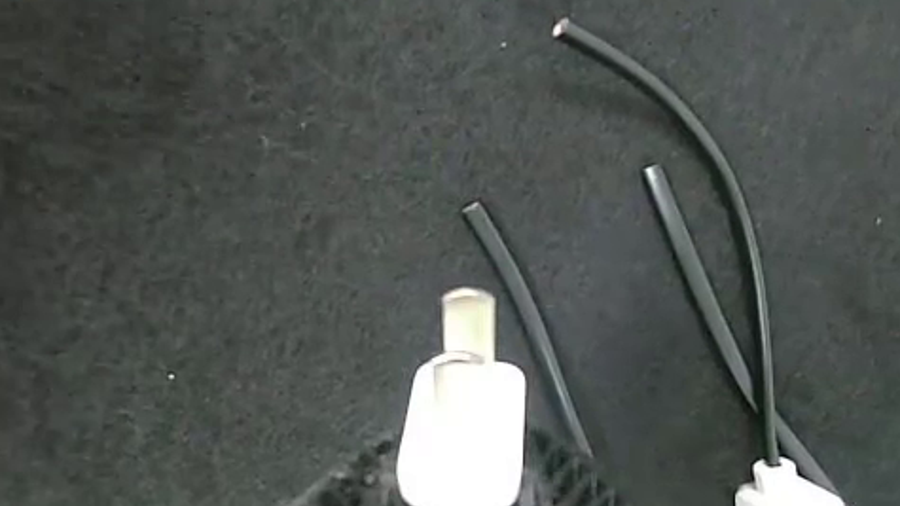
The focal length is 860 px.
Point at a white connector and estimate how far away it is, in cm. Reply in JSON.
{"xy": [465, 427], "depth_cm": 11.9}
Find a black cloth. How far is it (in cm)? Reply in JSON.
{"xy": [224, 112], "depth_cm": 17.9}
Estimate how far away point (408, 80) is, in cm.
18.7
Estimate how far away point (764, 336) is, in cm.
21.8
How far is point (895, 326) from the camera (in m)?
0.23
